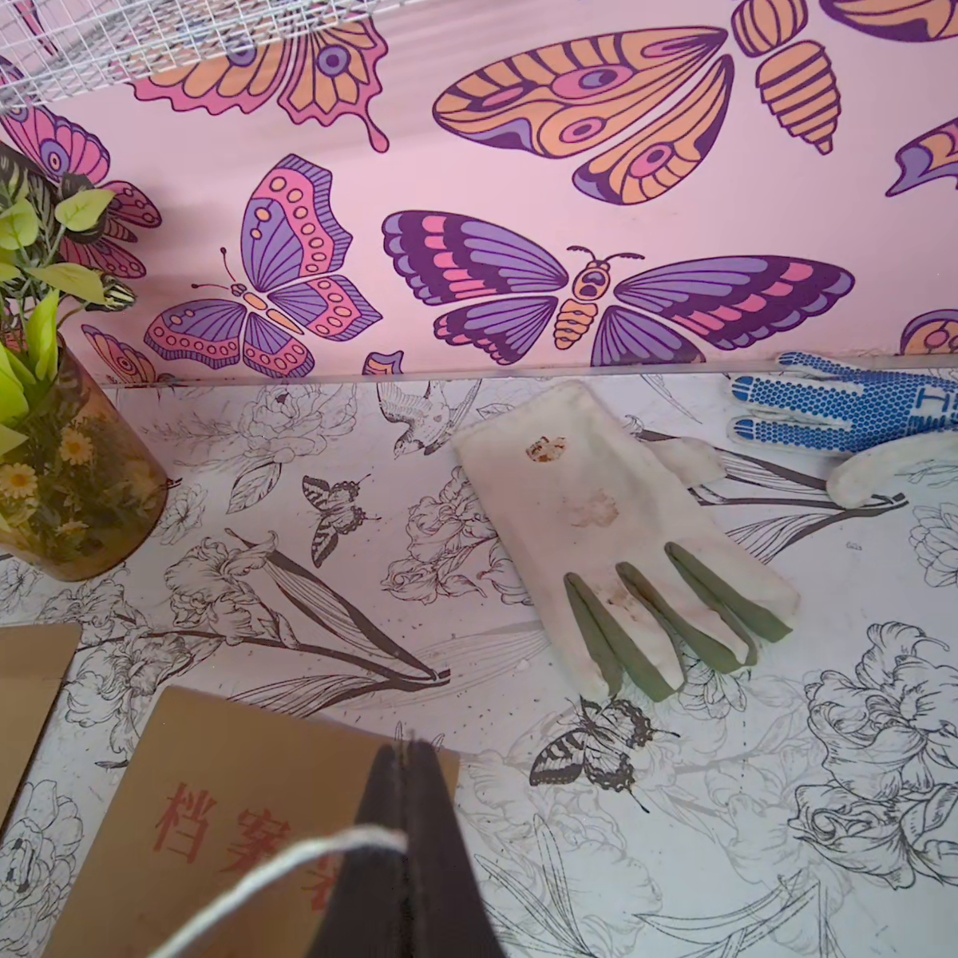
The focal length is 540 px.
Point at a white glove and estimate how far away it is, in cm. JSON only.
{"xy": [631, 570], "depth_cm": 37.9}
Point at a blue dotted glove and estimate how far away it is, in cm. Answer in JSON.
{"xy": [860, 407], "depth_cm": 40.3}
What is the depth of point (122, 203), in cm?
51.3
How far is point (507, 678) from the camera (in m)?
0.369
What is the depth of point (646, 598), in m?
0.368
